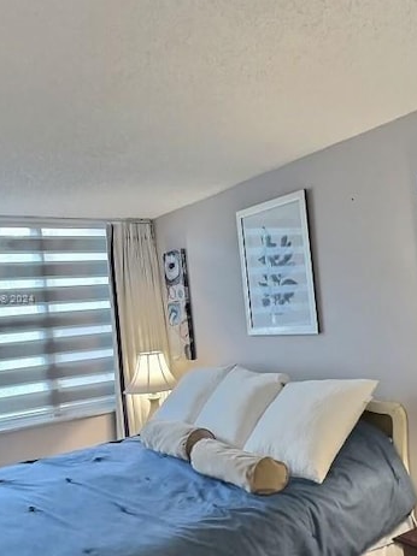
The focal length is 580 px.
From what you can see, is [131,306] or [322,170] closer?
[322,170]

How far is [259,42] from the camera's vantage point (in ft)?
6.15

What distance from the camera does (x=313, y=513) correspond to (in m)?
2.23

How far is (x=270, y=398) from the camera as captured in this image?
3.10m

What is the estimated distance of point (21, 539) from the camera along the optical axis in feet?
7.04

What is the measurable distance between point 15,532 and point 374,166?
225 cm

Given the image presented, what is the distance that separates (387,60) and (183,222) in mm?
2587

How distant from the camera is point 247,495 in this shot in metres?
2.33

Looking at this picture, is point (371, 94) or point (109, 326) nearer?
point (371, 94)

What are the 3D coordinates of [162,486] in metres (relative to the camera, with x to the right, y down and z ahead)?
(-0.21, 0.95, 2.63)

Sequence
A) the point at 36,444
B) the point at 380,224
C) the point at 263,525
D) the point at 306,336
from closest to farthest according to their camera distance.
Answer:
the point at 263,525 < the point at 380,224 < the point at 306,336 < the point at 36,444

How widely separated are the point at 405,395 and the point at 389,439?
23 centimetres

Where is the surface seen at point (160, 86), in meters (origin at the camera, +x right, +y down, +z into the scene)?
(-0.17, -0.71, 2.18)

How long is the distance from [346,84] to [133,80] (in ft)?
2.70

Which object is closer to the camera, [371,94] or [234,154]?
[371,94]

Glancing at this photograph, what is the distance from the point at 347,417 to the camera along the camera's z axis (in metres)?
2.58

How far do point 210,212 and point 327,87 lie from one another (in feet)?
6.40

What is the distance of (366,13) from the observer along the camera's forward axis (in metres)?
1.72

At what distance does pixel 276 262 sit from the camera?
347cm

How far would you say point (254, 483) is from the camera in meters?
2.32

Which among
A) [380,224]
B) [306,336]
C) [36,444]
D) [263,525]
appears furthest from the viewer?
[36,444]

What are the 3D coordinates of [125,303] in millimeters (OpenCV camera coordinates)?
(-648, 211, 4697)

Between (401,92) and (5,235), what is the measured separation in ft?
10.1
